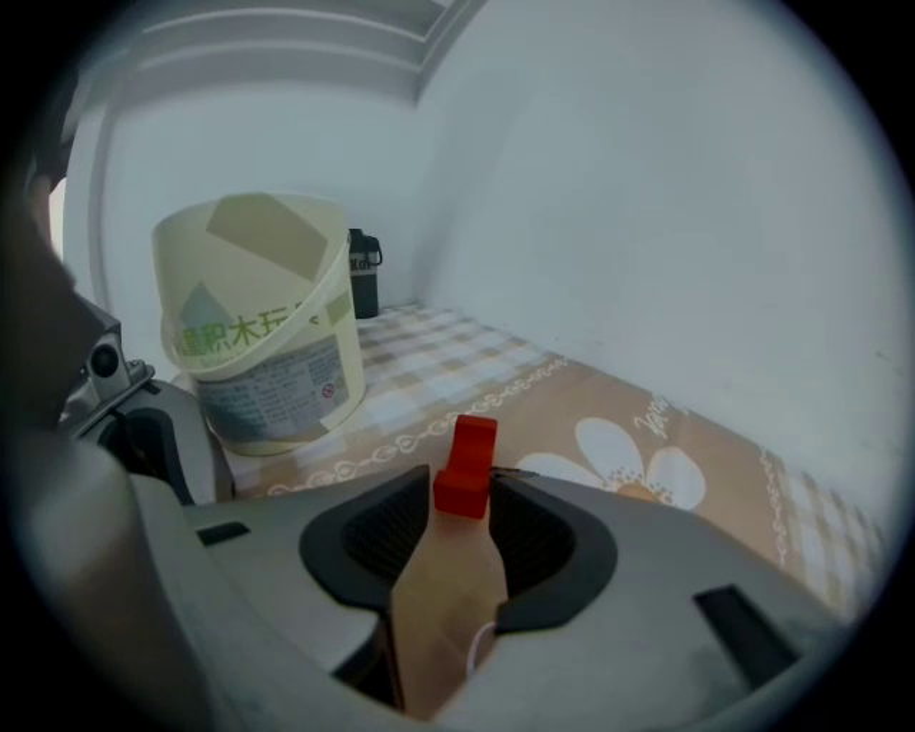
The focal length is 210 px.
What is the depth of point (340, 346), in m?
0.171
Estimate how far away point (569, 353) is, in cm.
33.2
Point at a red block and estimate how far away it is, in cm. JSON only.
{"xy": [466, 456], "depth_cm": 12.9}
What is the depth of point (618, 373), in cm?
27.6
